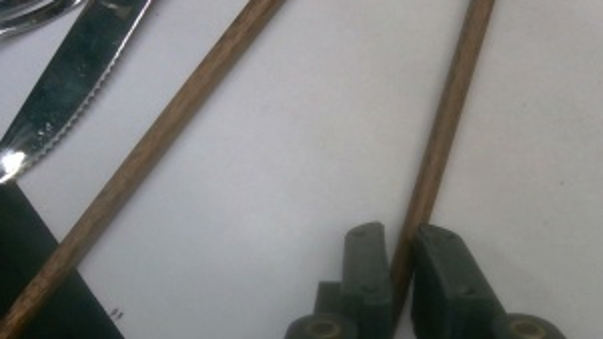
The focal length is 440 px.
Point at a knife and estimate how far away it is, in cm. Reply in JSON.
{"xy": [79, 67], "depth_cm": 11.8}
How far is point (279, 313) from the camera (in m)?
0.111
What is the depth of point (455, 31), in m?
0.122
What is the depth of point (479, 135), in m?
0.118
